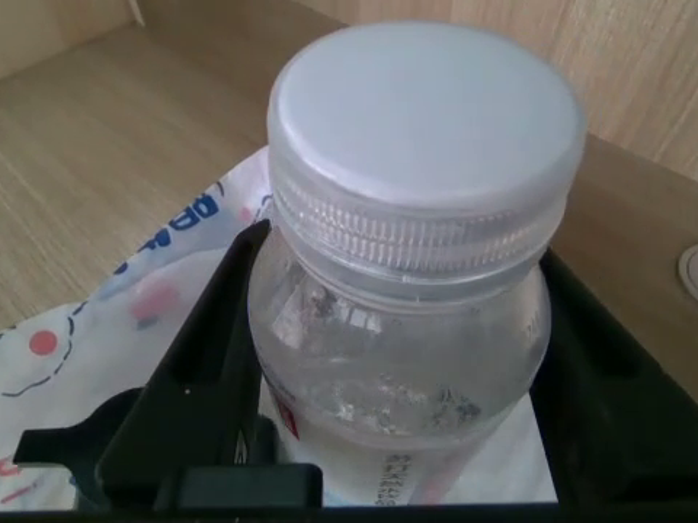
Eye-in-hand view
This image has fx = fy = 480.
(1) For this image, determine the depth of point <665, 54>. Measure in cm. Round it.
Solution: 33 cm
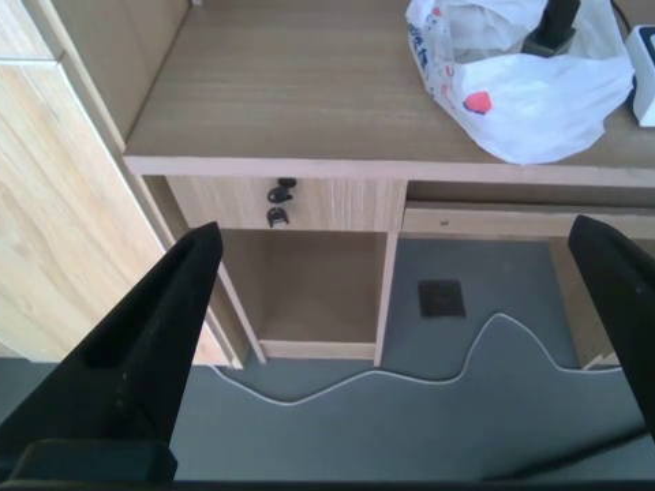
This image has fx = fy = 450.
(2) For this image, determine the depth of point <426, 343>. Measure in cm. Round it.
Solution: 110 cm
